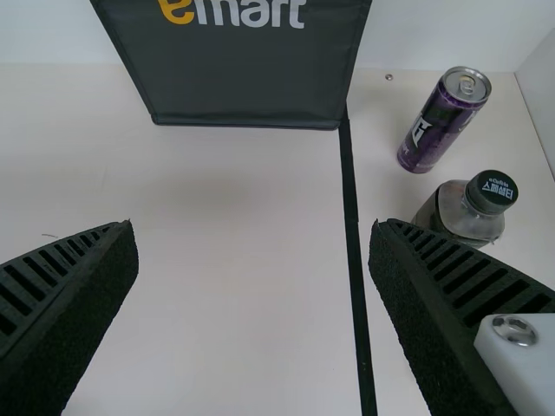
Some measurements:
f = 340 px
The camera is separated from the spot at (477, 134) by 53.8 centimetres.
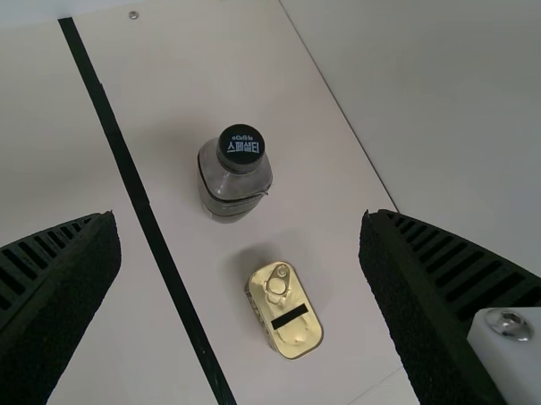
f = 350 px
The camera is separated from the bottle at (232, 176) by 30.6 centimetres.
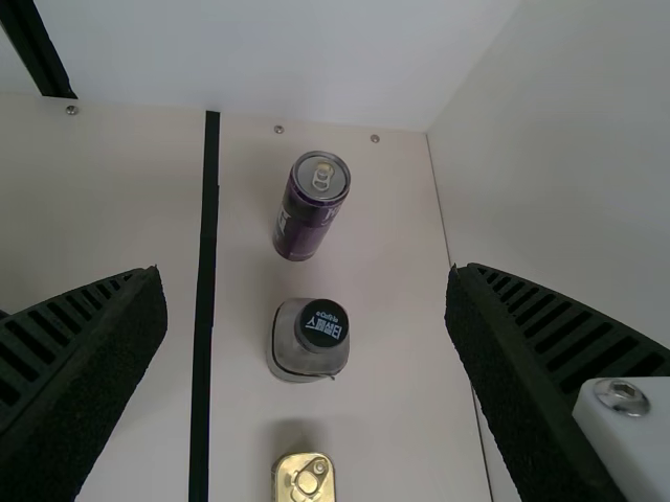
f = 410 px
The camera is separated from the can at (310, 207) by 37.5 centimetres.
